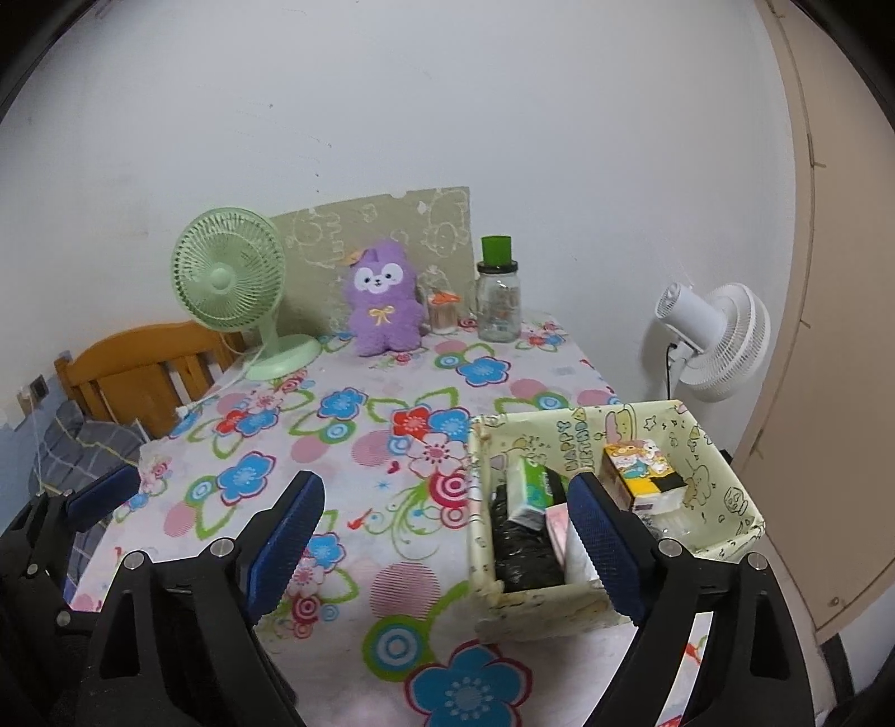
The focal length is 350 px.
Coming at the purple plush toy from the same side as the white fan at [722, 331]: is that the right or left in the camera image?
right
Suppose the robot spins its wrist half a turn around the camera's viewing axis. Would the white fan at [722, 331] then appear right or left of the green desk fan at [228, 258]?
left
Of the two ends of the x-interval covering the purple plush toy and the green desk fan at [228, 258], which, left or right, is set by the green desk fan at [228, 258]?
left
